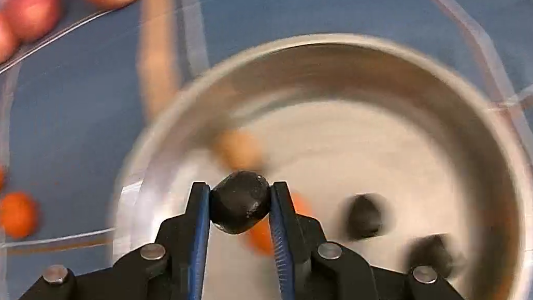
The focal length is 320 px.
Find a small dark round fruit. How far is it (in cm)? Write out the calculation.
Pixel: (241, 199)
Endpoints: (222, 180), (256, 222)
Span in pixels = sqrt((256 - 222)^2 + (222 - 180)^2) = 54 px
Actual span ≈ 2.0 cm
Distance from the camera = focal length * actual span / span in pixels = 320 * 2.0 / 54 = 11.9 cm
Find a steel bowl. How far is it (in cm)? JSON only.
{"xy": [347, 115], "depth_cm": 18.7}
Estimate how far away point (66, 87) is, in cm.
27.2
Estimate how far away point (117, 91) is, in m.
0.245
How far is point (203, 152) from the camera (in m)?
0.197
